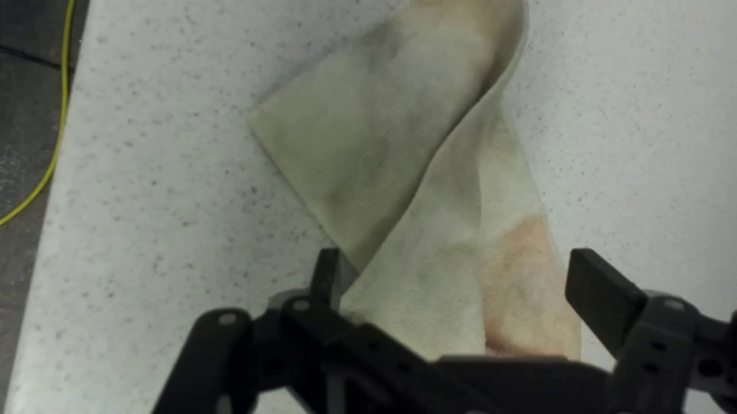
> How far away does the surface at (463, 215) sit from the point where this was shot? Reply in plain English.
Seen from the camera, the surface at (463, 215) lies at a depth of 22.6 centimeters.
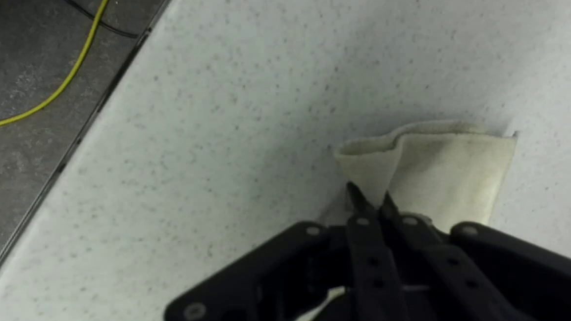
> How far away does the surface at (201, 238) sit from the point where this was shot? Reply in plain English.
Seen from the camera, the surface at (201, 238) lies at a depth of 18.0 centimeters.
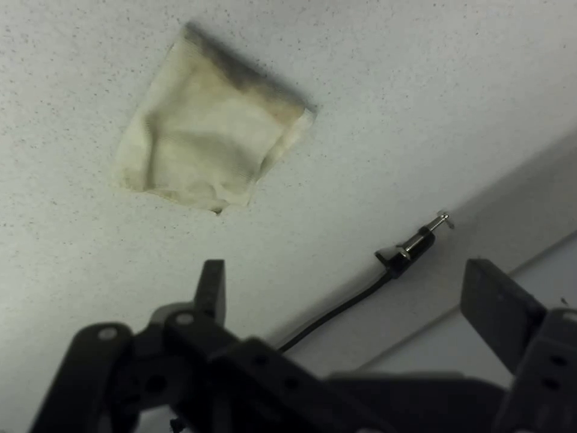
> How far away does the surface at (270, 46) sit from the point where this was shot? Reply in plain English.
Seen from the camera, the surface at (270, 46) lies at a depth of 38.3 centimeters.
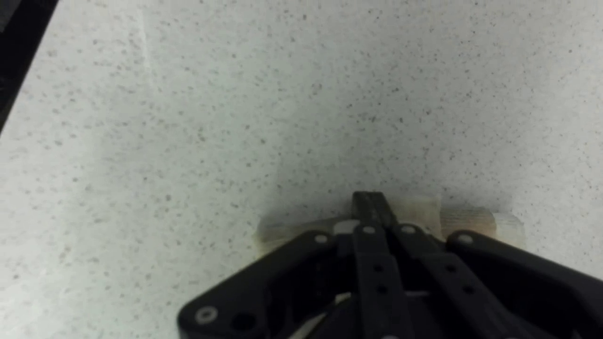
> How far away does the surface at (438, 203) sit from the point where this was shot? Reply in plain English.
Seen from the camera, the surface at (438, 203) lies at a depth of 20.4 centimeters.
